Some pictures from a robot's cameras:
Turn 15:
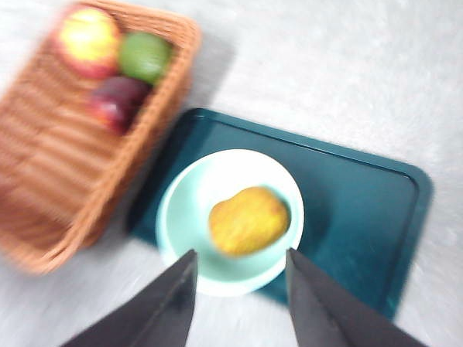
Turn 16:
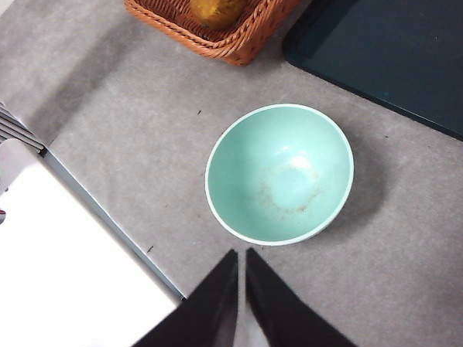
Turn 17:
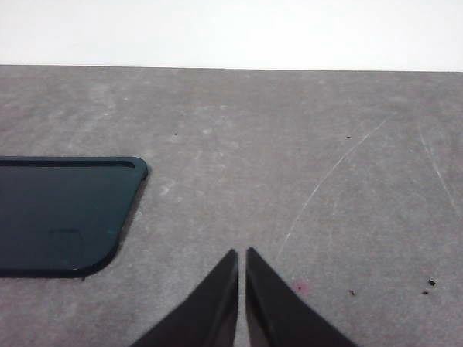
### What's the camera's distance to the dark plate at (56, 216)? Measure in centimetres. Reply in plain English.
As far as I can tell, the dark plate at (56, 216) is 31.3 cm from the camera.

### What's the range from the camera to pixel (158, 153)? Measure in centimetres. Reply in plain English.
The depth of pixel (158, 153) is 41.4 cm.

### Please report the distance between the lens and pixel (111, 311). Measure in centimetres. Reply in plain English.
From the lens, pixel (111, 311) is about 23.6 cm away.

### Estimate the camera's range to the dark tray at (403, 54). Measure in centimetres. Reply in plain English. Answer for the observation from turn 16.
The range from the camera to the dark tray at (403, 54) is 32.7 cm.

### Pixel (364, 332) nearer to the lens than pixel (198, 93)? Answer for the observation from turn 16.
yes

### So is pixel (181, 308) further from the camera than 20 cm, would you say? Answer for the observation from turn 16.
no

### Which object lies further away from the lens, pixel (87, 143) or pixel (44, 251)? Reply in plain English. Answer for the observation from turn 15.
Of pixel (87, 143) and pixel (44, 251), the more distant from the viewpoint is pixel (87, 143).

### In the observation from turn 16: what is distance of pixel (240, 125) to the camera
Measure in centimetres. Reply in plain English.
The distance between the lens and pixel (240, 125) is 30.7 cm.

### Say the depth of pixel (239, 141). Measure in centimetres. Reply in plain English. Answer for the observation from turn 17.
Pixel (239, 141) lies at roughly 43.7 cm from the camera.

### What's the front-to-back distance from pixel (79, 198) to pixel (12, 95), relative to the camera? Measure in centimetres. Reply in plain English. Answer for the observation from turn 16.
Relative to the camera, pixel (12, 95) is deeper than pixel (79, 198) by 12.0 cm.

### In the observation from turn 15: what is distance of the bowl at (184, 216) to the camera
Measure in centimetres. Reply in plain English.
The bowl at (184, 216) sits 31.4 cm from the camera.

